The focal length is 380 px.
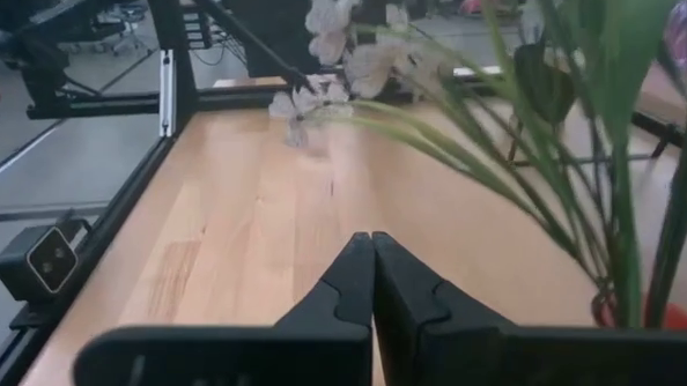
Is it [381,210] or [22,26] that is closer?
[381,210]

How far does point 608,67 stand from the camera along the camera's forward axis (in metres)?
0.131

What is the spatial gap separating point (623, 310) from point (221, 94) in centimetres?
67.4

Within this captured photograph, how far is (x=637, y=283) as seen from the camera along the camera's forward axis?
0.163 metres

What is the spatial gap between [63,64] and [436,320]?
31.86 inches

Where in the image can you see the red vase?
[677, 319]

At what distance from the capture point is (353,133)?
583 mm

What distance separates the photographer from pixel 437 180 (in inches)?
18.30

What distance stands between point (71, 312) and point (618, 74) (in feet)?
1.270

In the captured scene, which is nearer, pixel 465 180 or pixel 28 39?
pixel 465 180

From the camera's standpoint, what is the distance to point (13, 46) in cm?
57.5

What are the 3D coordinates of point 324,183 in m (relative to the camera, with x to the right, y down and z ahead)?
(-0.024, -0.012, 0.465)

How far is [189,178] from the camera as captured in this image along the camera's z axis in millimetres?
477

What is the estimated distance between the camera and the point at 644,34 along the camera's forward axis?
12.8cm

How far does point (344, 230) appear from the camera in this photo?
1.268 feet

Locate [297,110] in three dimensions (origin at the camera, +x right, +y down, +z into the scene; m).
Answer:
(-0.027, -0.049, 0.222)

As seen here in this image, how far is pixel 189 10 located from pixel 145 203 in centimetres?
34.8

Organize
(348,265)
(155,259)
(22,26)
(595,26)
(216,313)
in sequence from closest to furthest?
(348,265), (595,26), (216,313), (155,259), (22,26)
